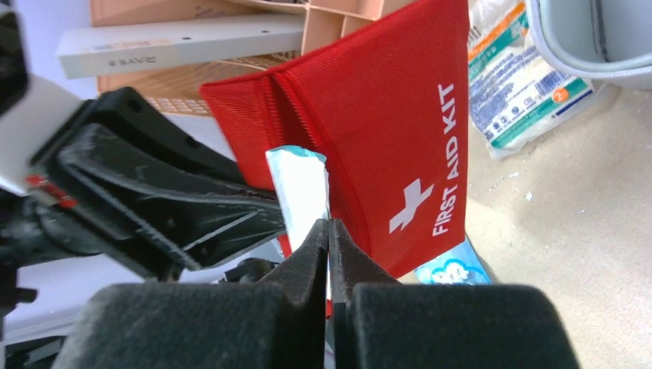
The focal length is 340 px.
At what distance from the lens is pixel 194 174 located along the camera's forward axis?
0.17 meters

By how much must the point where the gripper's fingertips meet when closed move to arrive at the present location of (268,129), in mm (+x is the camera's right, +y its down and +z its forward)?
(-25, -41, -9)

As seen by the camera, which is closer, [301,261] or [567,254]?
[301,261]

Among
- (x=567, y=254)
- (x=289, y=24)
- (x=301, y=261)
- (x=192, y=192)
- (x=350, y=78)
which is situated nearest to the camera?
(x=301, y=261)

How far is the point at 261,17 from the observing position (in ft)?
1.50

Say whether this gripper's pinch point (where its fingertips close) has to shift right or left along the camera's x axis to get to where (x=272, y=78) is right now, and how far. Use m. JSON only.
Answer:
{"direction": "left", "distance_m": 0.022}

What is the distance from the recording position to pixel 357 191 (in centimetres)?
15.2

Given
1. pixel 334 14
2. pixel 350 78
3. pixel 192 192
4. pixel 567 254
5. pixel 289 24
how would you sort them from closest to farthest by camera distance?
pixel 350 78, pixel 192 192, pixel 567 254, pixel 334 14, pixel 289 24

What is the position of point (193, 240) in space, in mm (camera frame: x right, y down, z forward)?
(-78, 28, 187)

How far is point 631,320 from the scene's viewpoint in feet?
0.75

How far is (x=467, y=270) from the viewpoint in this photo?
0.32 meters

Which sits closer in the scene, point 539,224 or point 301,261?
point 301,261

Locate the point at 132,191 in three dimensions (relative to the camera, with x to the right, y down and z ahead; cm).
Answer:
(-9.7, 0.1, 16.1)

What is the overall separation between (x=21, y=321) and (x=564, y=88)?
81.6 cm

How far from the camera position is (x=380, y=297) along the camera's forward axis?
0.03 meters

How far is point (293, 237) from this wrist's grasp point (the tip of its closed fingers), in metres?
0.02

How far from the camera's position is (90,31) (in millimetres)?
413

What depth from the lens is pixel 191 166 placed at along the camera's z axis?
177 mm

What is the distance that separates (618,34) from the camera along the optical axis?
0.704 feet

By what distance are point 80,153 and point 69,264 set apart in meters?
0.60

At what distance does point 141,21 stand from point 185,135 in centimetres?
41.0

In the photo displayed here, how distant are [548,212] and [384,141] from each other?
19.0 centimetres

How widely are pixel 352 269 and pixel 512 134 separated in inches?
9.38

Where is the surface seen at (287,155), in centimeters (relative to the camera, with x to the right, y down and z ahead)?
(-1.8, -1.4, 13.6)

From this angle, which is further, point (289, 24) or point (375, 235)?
point (289, 24)

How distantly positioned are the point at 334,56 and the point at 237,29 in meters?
0.29

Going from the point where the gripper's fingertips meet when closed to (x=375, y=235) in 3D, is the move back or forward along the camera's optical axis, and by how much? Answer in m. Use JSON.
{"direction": "forward", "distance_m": 0.021}
